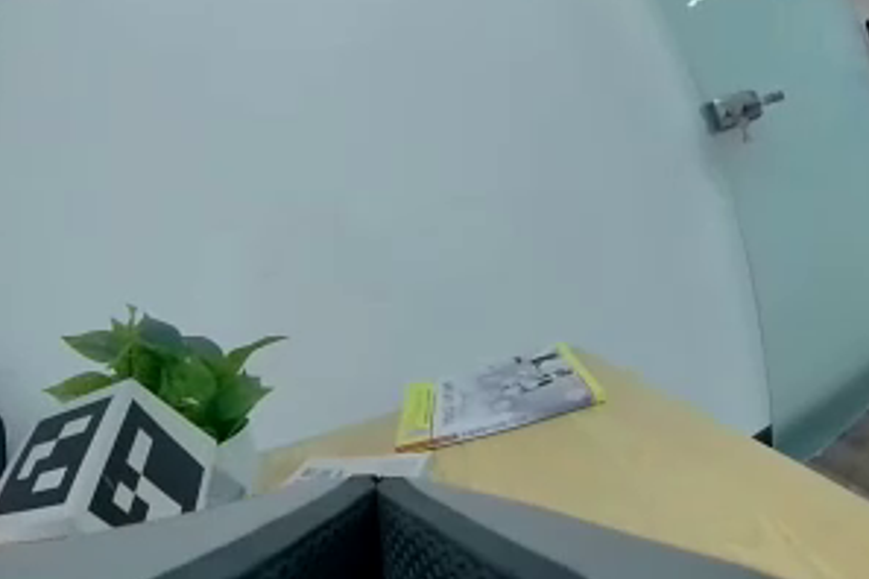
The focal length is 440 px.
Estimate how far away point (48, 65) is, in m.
0.93
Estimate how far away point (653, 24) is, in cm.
96.9
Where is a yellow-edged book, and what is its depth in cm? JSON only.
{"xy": [501, 393], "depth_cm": 58.6}
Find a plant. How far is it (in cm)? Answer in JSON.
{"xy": [171, 372], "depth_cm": 46.2}
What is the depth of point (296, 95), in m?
0.96
